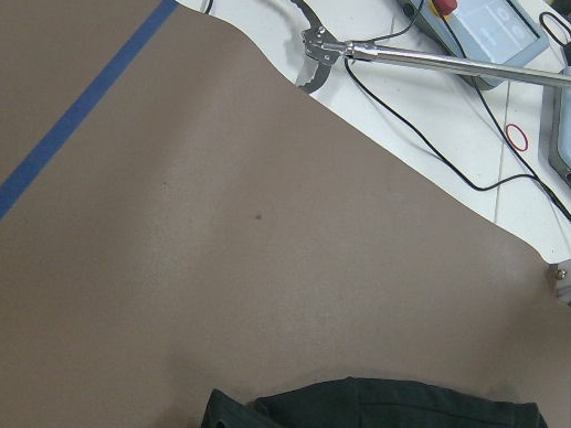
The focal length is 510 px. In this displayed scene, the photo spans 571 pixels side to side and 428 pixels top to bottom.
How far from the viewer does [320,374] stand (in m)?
0.295

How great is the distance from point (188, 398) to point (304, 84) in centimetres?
37.5

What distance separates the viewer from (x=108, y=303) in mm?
250

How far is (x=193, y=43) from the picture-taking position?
344 millimetres

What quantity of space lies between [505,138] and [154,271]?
1.884 feet

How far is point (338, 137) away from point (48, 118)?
0.199 meters

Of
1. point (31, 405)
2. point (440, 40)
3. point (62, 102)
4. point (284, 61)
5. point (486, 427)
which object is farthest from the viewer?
point (440, 40)

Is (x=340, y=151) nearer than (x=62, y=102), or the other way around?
(x=62, y=102)

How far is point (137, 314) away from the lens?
10.04 inches

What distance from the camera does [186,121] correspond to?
0.315 metres

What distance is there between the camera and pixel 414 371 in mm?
330

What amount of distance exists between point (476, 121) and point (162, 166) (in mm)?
506

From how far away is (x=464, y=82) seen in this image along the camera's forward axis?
703mm

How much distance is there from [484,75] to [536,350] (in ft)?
1.253

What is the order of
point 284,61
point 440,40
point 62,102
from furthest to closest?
1. point 440,40
2. point 284,61
3. point 62,102

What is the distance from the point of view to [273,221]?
1.048 feet

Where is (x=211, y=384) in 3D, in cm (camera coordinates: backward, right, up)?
(-26.0, -3.8, -8.6)

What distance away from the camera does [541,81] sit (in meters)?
0.692

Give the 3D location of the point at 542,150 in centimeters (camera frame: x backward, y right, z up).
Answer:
(-73.2, 35.7, 8.9)

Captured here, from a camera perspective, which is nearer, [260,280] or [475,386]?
[260,280]

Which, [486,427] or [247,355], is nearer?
[247,355]

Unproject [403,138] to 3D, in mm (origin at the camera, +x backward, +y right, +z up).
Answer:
(-591, 134, 86)

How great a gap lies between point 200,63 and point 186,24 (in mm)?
32
